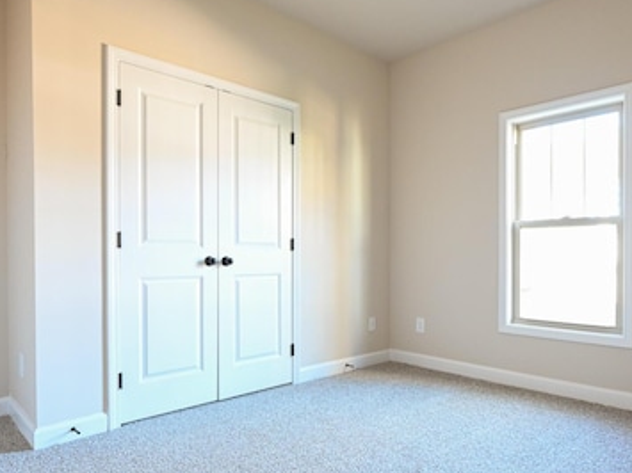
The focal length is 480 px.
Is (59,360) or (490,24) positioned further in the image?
(490,24)

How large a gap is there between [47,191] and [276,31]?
2.06m

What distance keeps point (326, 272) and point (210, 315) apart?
3.77 feet

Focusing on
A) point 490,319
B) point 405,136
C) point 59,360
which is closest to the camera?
point 59,360

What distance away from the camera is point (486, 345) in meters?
3.73

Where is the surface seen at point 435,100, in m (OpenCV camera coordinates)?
(1.06, -1.18, 4.22)

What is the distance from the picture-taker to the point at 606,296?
3152mm

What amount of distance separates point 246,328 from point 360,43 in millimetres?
2644

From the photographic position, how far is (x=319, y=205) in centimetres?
402

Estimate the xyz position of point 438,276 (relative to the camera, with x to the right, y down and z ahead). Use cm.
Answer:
(109, 36, 413)

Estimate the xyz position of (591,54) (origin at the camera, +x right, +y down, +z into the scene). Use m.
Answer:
(1.88, -1.23, 3.21)

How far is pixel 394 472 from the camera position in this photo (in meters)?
2.13

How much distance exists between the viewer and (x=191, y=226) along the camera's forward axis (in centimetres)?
320

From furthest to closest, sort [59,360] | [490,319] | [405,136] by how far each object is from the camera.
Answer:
[405,136] → [490,319] → [59,360]

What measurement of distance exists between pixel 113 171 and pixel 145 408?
1419 millimetres

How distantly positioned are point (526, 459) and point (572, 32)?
2.84 m

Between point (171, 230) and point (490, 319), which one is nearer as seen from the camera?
point (171, 230)

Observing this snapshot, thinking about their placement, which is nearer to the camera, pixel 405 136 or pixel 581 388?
pixel 581 388

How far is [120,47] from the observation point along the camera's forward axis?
297 centimetres

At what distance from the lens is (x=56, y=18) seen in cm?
276

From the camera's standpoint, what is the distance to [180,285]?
10.3 feet

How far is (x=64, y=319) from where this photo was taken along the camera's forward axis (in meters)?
2.69

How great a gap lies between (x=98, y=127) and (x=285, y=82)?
4.91 ft
